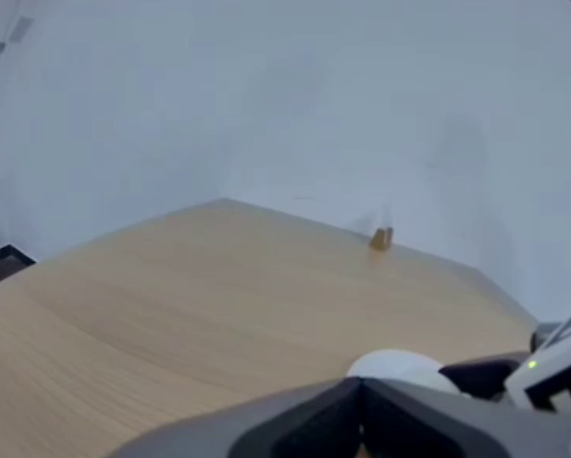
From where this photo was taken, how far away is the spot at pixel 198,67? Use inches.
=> about 28.4 inches
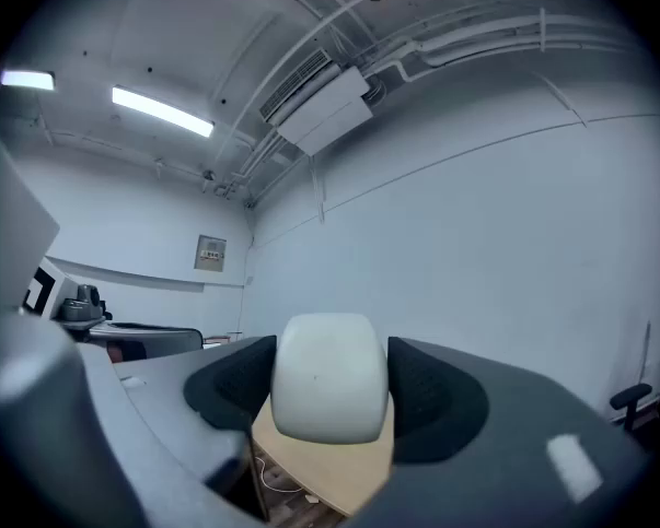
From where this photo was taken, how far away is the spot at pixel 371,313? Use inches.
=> about 45.1 inches
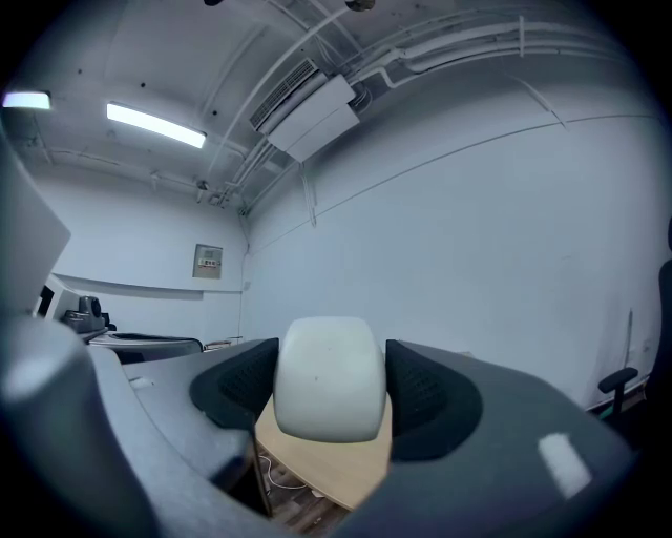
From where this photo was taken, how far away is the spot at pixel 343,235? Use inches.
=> about 53.2 inches
